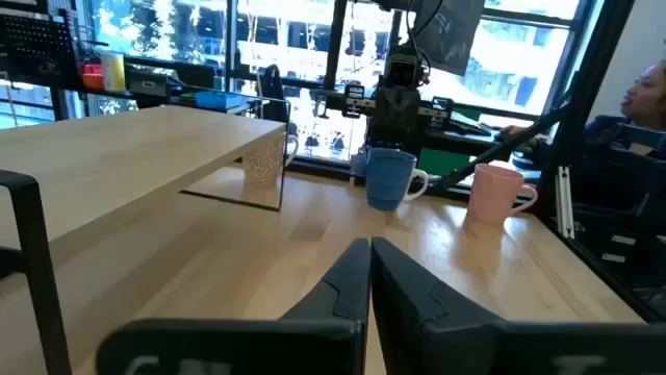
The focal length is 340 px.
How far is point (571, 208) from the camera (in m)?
0.67
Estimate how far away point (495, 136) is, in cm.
127.5
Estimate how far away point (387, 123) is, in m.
0.54
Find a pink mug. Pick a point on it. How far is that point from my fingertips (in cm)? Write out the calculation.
Where the fingertips would meet: at (367, 249), depth ≈ 11.0 cm
Pink mug: at (497, 183), depth ≈ 63.2 cm
Forward = object depth − fingertip depth = 63.2 − 11.0 = 52.2 cm
Right of the fingertips ≈ 29.5 cm
Down from the fingertips ≈ -3.2 cm
Total distance = √(forward² + right² + down²) = √(52.2² + 29.5² + (-3.2)²) = 60.0 cm
